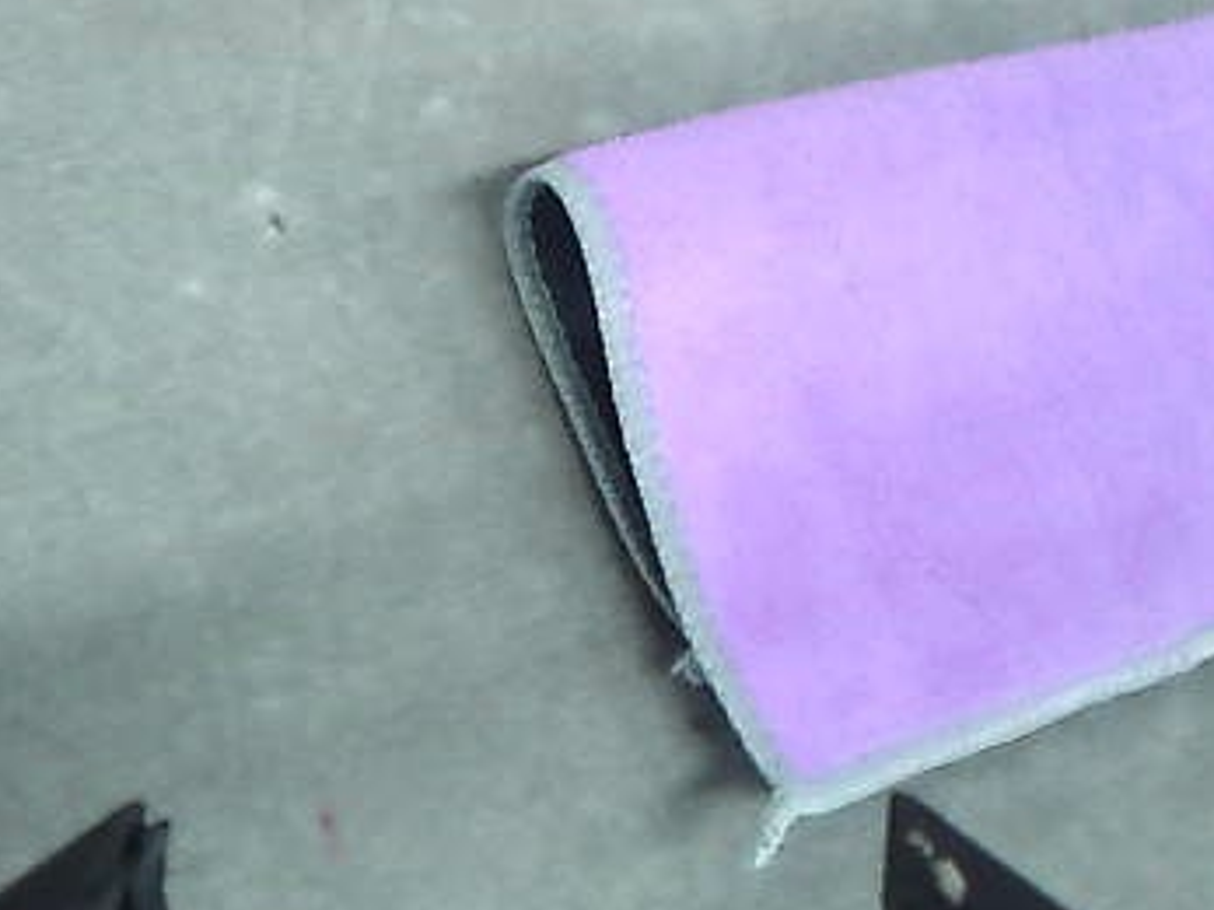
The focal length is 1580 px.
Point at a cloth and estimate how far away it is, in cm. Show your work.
Pixel: (1002, 386)
Endpoints: (964, 67), (1202, 658)
Span in pixels = √((1202 − 964)² + (658 − 67)²) = 637 px
Real span ≈ 13.0 cm
Distance = focal length × real span / span in pixels = 1580 × 13.0 / 637 = 32.2 cm
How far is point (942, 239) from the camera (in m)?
0.323
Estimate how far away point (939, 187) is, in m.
0.325
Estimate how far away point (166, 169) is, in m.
0.303
